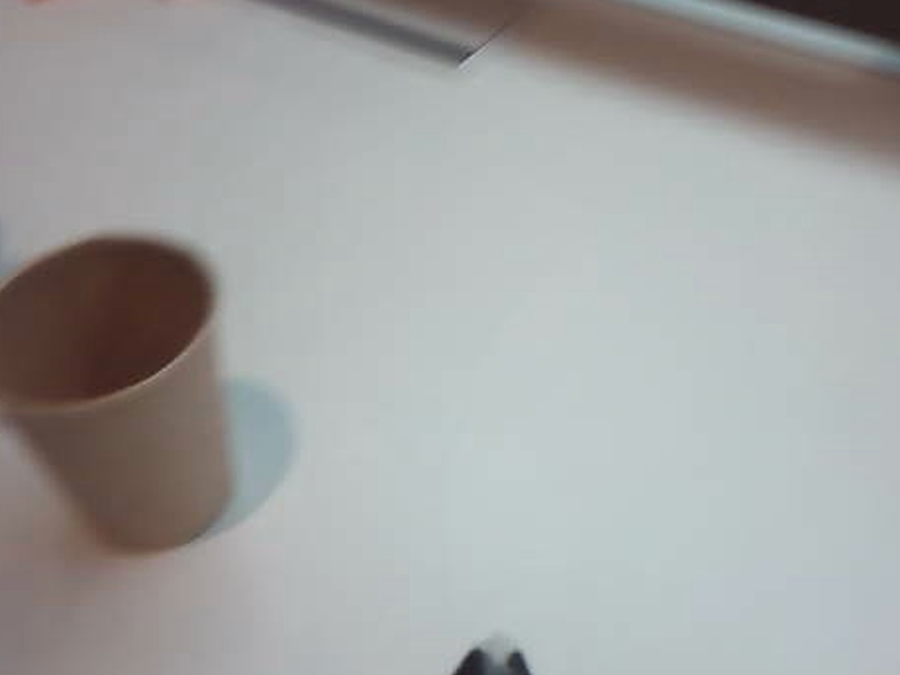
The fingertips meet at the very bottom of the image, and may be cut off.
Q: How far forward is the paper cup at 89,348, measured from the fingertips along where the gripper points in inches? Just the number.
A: 7.9
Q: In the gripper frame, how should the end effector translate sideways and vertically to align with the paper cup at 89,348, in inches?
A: left 6.7, down 3.9
